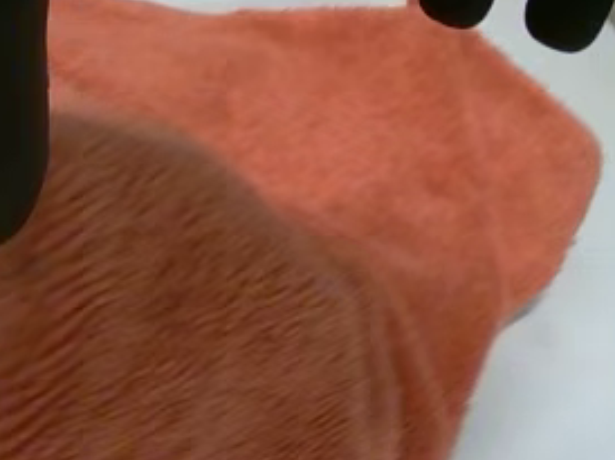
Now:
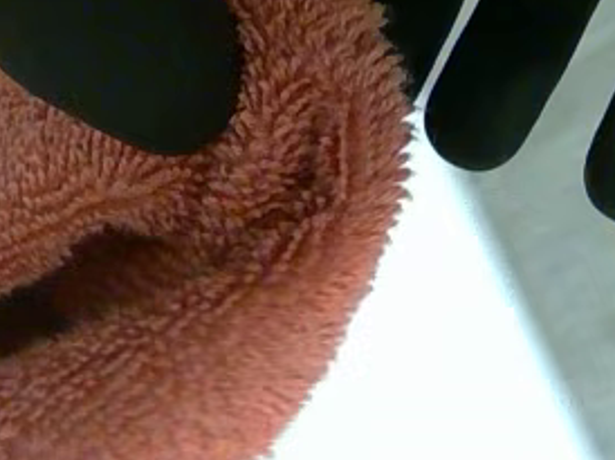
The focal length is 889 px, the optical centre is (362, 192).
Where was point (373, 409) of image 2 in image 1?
out of view
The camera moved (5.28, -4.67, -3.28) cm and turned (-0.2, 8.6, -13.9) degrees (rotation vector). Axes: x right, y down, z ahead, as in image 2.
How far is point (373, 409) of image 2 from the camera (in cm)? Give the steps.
In image 1: out of view, so can't triangulate
Depth: about 49.8 cm
